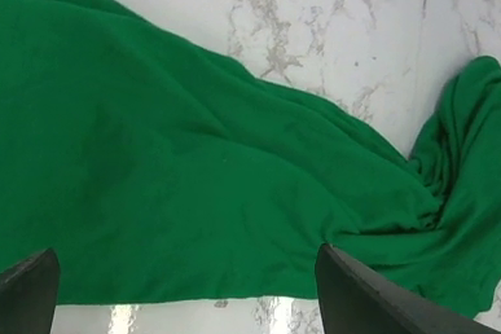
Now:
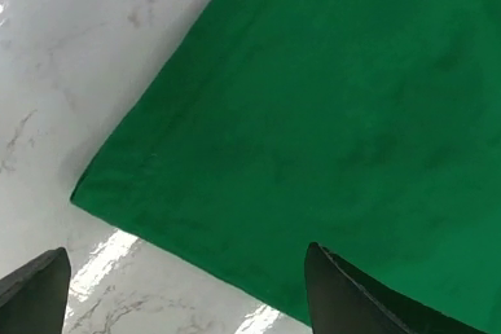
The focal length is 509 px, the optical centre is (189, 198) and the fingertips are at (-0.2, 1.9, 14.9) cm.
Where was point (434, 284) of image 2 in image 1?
[192, 237]
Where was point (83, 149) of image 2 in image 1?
out of view
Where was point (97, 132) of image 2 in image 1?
out of view
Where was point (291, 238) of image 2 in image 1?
[83, 258]
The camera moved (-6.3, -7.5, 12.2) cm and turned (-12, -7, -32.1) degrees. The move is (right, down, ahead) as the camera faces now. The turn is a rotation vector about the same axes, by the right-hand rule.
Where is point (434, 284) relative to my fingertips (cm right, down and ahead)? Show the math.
Same point in image 1: (192, 237)
Lens distortion: small
Corrected for the turn = (192, 237) rotated by (12, 7, 32.1) degrees = (260, 148)
Disparity in x = 260 - 434 = -174 px
Pixels from centre = 260 - 189 = 71 px
Depth = (focal length * move right - pixels from centre * move ahead) / disparity = (509 * (-6.3) - 71 * 12.2) / (-174) = (-3206.7 - 866.2) / (-174) = -4072.9 / (-174) = 23.4 cm
Right of the camera = (x - centre x) * depth / focal length = (434 - 189) * 23.4 / 509 = 11.3 cm
Down from the camera = (y - centre y) * depth / focal length = (284 - 198) * 23.4 / 509 = 4.0 cm
Offset = (right, down, depth) - fingertips = (11.3, 4.0, 23.4) - (-0.2, 1.9, 14.9) = (11.5, 2.1, 8.5) cm
Between the fingers? no
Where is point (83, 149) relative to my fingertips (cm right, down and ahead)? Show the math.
Same point in image 1: out of view, so can't triangulate
Estimated depth ~ 17.8 cm
Right of the camera = (x - centre x) * depth / focal length = (83 - 189) * 17.8 / 509 = -3.7 cm
Down from the camera = (y - centre y) * depth / focal length = (149 - 198) * 17.8 / 509 = -1.7 cm
Offset = (right, down, depth) - fingertips = (-3.7, -1.7, 17.8) - (-0.2, 1.9, 14.9) = (-3.5, -3.6, 2.9) cm
Between the fingers? no
